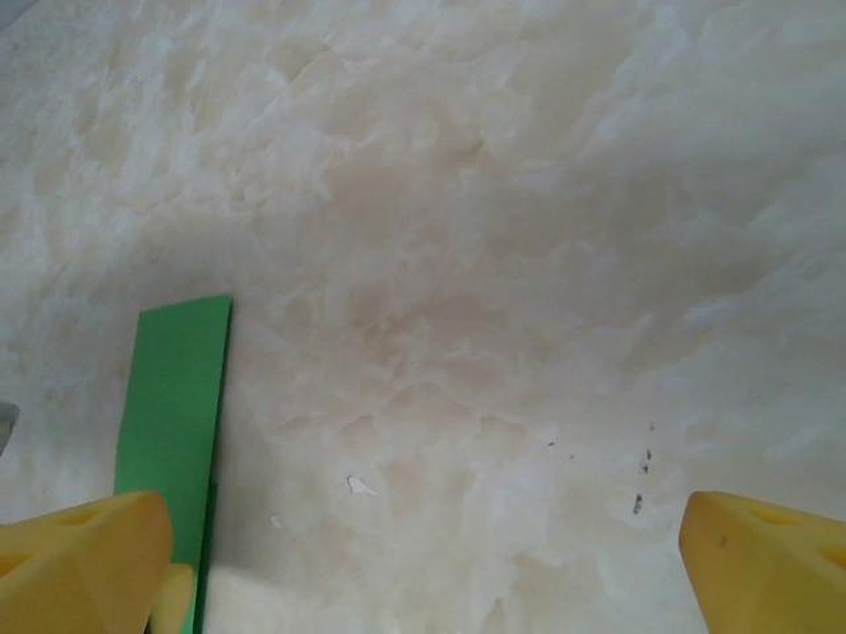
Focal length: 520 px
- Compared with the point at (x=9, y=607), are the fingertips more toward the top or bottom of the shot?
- top
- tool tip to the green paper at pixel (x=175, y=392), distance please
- roughly 258mm
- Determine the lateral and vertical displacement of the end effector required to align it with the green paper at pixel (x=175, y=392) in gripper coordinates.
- left by 146mm / down by 98mm
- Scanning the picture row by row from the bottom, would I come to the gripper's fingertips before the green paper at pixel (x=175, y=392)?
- yes
